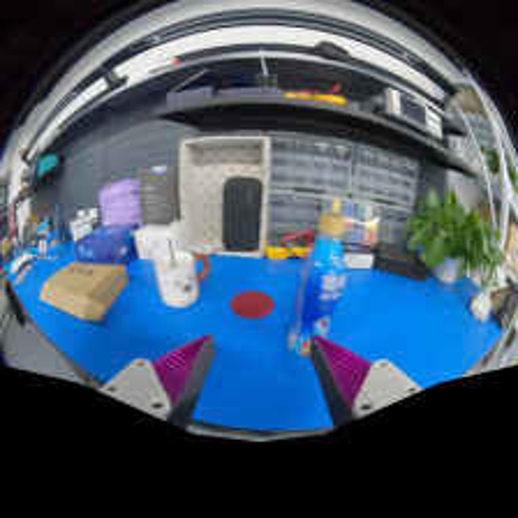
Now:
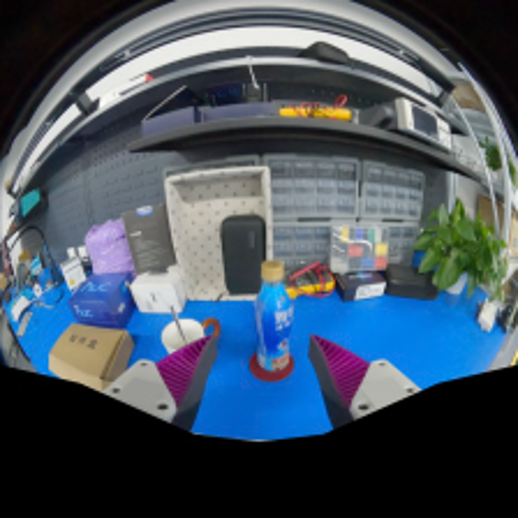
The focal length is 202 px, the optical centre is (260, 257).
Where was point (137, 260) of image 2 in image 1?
[145, 211]
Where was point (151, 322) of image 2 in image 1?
[148, 267]
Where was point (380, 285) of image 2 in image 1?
[368, 257]
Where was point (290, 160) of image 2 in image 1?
[290, 137]
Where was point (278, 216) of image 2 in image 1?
[276, 184]
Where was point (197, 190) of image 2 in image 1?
[207, 155]
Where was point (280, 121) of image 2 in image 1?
[283, 101]
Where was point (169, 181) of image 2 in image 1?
[184, 143]
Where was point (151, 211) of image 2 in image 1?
[165, 170]
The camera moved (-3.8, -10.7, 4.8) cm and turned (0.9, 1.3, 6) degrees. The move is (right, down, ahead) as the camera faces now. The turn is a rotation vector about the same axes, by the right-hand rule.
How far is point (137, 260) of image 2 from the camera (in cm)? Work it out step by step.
Match in image 1: (145, 211)
Lens distortion: too large to triangulate
Depth: about 51.9 cm
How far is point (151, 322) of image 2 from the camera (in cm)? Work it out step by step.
Match in image 1: (148, 267)
Lens distortion: too large to triangulate
Depth: about 47.5 cm
